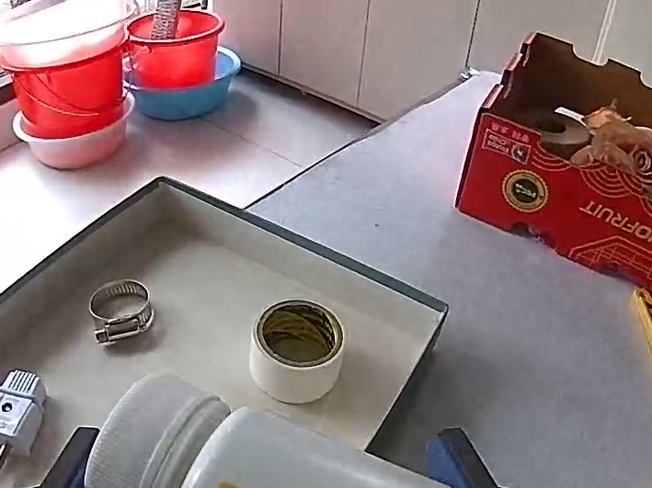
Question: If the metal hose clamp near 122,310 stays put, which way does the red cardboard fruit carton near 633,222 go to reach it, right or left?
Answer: left

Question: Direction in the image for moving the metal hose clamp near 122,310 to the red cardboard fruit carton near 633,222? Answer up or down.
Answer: up

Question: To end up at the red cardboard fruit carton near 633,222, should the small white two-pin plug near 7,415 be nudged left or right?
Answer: right

